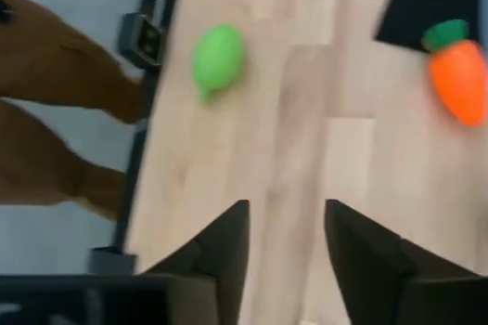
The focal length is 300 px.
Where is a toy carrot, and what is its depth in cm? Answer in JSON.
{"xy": [460, 74], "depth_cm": 23.8}
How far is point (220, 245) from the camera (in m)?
0.069
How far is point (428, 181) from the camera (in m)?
0.259
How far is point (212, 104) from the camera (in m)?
0.329
